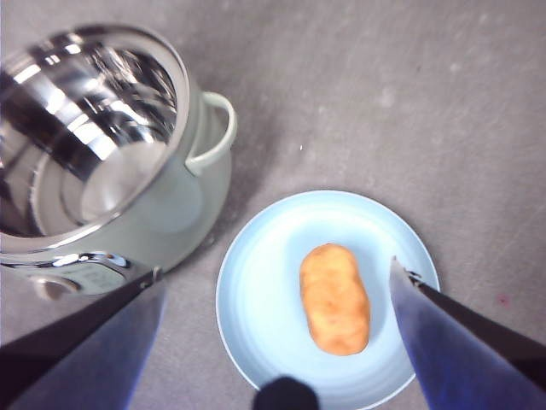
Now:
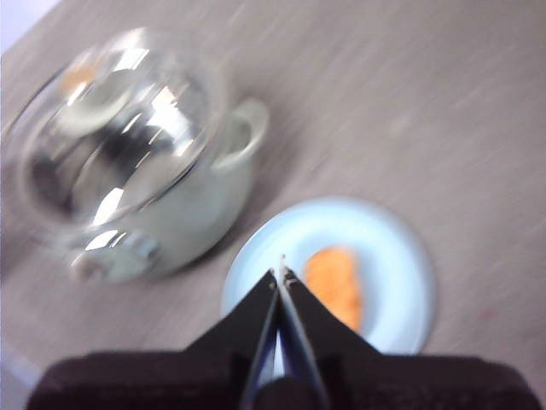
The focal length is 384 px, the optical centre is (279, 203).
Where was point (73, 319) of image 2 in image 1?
hidden
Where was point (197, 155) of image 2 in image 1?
[164, 154]
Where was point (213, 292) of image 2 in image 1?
[200, 300]
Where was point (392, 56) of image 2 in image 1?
[376, 16]
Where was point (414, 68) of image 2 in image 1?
[401, 28]
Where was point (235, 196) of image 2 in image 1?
[213, 193]
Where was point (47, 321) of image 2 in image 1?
hidden
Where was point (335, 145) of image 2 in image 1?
[321, 123]
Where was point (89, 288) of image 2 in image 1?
[62, 305]
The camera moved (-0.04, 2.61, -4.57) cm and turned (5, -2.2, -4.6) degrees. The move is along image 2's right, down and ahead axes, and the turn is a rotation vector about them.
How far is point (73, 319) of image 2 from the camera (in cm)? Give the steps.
In image 1: hidden, so can't triangulate
Depth: about 44.1 cm
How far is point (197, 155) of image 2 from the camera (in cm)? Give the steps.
In image 1: (164, 154)
Lens distortion: small
Without the rotation = (164, 154) rotated by (-5, 2.2, 4.6) degrees = (184, 180)
Parallax in y = 180 - 155 = 25 px
Pixels from centre = 180 - 203 = -23 px
Depth = (focal length * move down - pixels from centre * move ahead) / parallax = (384 * 2.61 - (-23) * (-4.57)) / 25 = (1002.24 - 105.11) / 25 = 897.13 / 25 = 35.9 cm
